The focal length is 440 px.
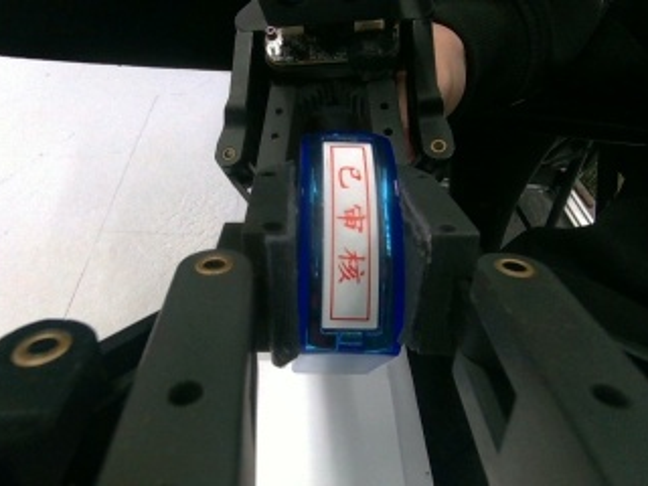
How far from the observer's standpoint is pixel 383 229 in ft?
0.278

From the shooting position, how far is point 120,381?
6.8 cm

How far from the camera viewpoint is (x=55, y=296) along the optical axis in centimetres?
25.7

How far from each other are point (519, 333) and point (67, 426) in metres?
0.061

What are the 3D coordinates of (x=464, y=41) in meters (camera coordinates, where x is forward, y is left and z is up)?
(0.242, -0.077, 0.110)

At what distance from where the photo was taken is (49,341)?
0.200ft

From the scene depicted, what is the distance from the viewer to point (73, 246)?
0.285 metres

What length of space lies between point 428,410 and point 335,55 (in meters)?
0.183

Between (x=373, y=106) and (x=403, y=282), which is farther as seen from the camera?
(x=373, y=106)

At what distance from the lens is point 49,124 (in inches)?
14.64

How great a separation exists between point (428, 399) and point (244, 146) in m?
0.170

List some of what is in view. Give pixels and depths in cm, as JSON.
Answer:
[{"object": "blue stamp", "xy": [351, 254], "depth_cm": 8.3}]

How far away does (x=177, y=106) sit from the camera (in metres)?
0.414

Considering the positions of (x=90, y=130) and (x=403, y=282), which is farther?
(x=90, y=130)

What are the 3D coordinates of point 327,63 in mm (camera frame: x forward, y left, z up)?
(159, -1, 65)

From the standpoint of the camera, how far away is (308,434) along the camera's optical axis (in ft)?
0.724

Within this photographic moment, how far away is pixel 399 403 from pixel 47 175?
30.2 cm

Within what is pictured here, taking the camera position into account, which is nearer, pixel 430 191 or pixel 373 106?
pixel 430 191
